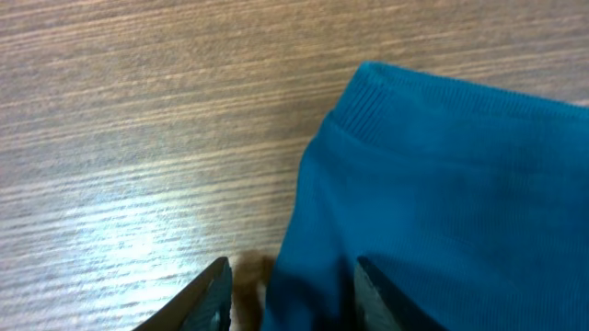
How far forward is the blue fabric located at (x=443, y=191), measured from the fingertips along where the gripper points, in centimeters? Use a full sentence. The along-axis distance from the fingertips to the blue fabric works out to 1.7 centimeters.
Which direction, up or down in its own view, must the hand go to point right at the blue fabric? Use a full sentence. In the camera picture, the vertical way to aim at the blue fabric is up.
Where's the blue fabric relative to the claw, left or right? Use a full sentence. With the gripper as reference, the blue fabric sits to the right.
